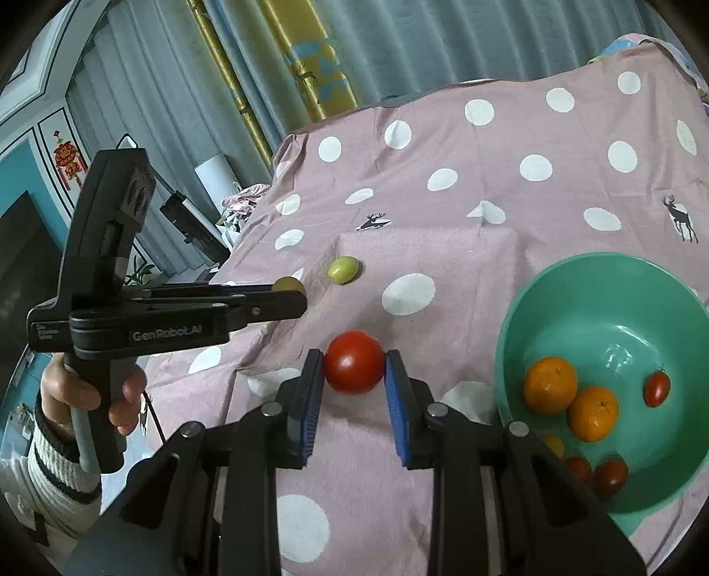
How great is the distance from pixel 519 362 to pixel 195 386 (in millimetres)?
401

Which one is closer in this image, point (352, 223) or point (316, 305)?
point (316, 305)

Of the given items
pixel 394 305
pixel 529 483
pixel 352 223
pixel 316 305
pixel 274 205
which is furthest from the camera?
pixel 274 205

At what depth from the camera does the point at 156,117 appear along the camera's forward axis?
3.399ft

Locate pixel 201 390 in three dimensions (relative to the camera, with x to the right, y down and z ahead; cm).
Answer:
(-21.9, 14.3, 32.1)

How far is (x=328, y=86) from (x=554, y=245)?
1006 millimetres

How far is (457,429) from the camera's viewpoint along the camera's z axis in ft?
0.219

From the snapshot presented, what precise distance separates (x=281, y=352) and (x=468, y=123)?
0.580 metres

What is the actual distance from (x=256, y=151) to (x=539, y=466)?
1.476 metres

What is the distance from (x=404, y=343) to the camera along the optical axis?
28.2 centimetres

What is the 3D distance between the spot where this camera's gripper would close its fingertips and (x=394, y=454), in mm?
103

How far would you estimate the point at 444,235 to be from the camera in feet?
1.156

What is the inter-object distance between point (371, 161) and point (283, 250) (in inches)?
12.14

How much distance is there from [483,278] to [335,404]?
0.209m

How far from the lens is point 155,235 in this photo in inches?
71.59

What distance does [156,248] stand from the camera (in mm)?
1931

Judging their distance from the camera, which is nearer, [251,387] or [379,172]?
[251,387]

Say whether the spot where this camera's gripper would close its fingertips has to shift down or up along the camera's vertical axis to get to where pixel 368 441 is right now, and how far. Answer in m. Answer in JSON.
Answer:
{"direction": "down", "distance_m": 0.082}

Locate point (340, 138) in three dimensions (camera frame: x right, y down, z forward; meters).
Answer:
(-0.041, -0.391, 0.630)

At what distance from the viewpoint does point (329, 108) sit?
0.909 metres

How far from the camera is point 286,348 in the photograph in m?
0.341

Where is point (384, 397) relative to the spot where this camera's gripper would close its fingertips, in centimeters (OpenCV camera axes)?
(2.5, 6.5, 11.1)

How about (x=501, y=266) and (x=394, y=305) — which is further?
(x=394, y=305)

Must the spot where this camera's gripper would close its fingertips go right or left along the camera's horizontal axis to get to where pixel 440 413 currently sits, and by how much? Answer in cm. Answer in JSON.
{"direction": "right", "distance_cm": 2.5}

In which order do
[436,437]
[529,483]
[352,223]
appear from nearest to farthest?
1. [529,483]
2. [436,437]
3. [352,223]

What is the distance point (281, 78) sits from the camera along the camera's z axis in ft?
2.805

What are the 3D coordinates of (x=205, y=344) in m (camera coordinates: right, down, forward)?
(-0.068, 0.025, 0.108)
